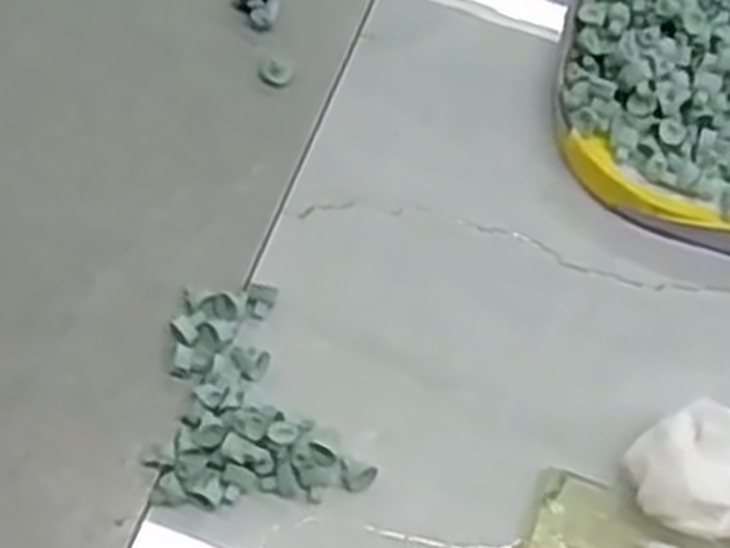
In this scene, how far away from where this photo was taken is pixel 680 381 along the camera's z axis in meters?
0.32

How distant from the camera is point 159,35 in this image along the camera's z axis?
13.61 inches

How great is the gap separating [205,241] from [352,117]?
5.9 cm

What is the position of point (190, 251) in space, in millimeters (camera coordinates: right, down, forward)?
(-49, -6, 319)

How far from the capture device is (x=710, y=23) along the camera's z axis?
1.132 ft

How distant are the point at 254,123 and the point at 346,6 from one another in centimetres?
4.9

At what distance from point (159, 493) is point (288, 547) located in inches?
1.38

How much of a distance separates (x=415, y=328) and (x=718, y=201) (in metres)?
0.10

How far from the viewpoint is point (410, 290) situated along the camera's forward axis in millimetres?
323

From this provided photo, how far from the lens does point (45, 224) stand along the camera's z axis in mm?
320

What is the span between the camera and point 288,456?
292mm

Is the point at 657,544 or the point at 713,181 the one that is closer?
the point at 657,544

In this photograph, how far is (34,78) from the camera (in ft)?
1.11

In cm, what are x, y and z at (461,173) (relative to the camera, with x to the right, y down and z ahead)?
(2.8, -2.9, 33.8)

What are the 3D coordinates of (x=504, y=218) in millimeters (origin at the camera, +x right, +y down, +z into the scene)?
(39, -16, 334)

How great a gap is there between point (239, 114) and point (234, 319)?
6.6 cm

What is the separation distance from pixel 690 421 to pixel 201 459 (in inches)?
4.84

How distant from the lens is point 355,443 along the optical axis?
30.1cm

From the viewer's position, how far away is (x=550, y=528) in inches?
11.56
